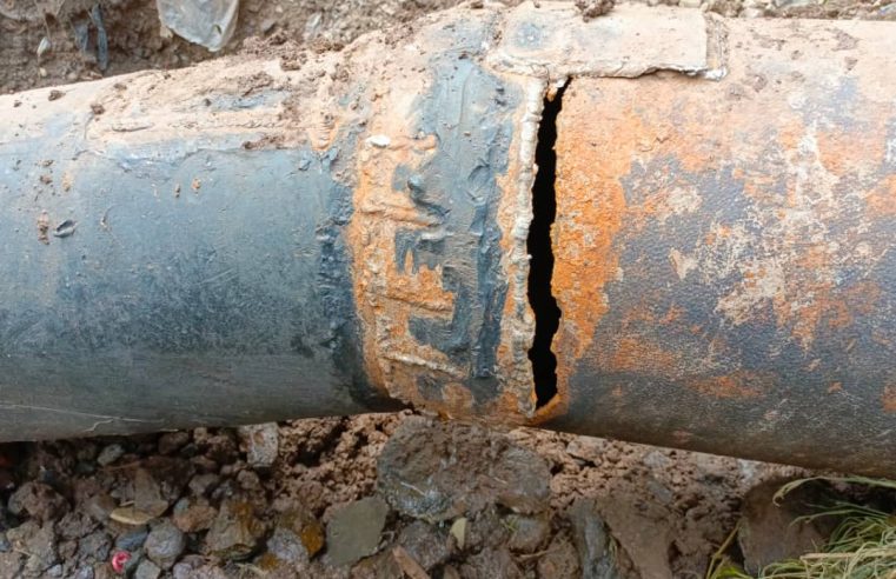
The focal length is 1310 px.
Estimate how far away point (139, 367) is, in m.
0.756
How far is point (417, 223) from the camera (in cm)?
68.5
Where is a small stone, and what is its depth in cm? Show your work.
Position in the image: (458, 471)
Edge pixels: (377, 464), (550, 480)
Size in pixels = sqrt((550 - 377)^2 + (480 - 464)^2) = 174 px
True size ≈ 12.5 cm
Distance = focal length * true size / size in pixels = 1310 * 12.5 / 174 = 94.1 cm
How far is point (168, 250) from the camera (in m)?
0.720
